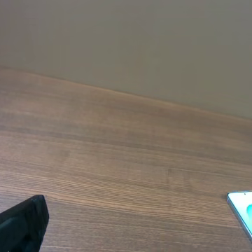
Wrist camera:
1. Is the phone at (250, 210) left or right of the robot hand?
Right, as far as I can tell.
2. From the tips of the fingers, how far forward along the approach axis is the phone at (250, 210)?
7.1 in along the approach axis.
